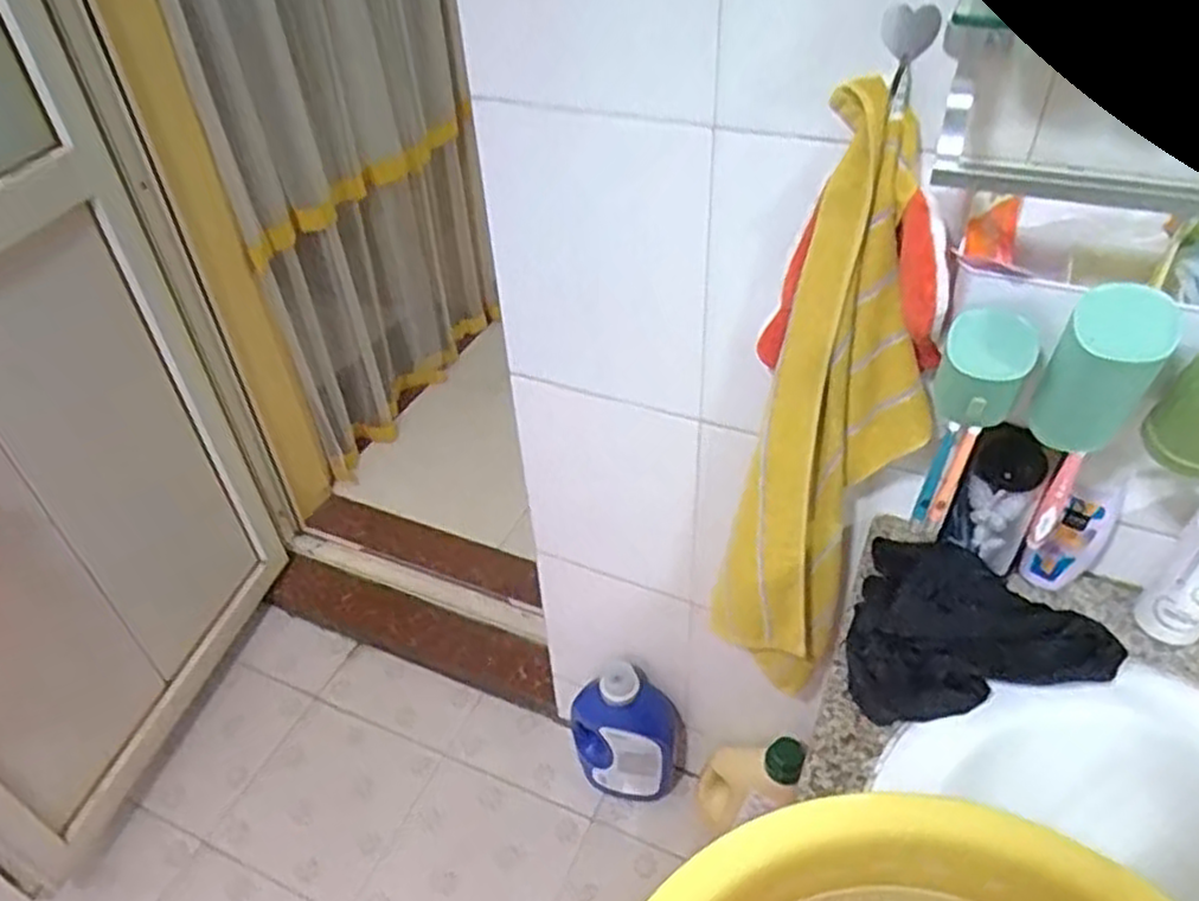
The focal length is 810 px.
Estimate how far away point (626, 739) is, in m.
1.306
